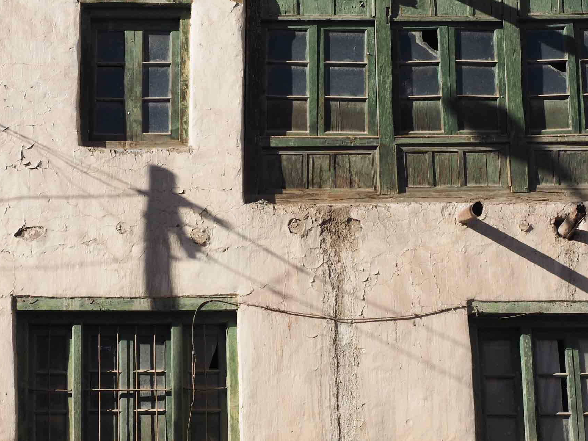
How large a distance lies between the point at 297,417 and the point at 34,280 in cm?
267

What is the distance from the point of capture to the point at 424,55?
33.2 ft

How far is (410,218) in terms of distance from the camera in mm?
9575

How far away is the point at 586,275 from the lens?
9435 millimetres

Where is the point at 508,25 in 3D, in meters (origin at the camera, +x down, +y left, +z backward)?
(-1.90, -2.09, -10.06)

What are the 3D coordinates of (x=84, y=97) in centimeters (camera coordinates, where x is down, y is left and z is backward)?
(-117, 199, -993)

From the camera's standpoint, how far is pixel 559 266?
31.0 ft

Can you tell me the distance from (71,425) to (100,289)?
124 cm

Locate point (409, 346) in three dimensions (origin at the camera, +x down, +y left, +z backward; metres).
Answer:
(1.13, -1.04, -9.26)

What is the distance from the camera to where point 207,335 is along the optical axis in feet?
31.0

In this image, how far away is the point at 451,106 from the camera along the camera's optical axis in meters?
9.96

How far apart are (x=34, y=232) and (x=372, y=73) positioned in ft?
11.6

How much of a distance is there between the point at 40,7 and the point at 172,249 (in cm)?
266

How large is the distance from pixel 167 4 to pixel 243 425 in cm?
404

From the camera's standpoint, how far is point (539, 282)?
371 inches

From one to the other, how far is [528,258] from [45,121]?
15.3 ft

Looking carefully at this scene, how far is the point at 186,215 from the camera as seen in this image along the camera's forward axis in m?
9.57

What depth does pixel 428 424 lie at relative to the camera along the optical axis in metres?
9.09
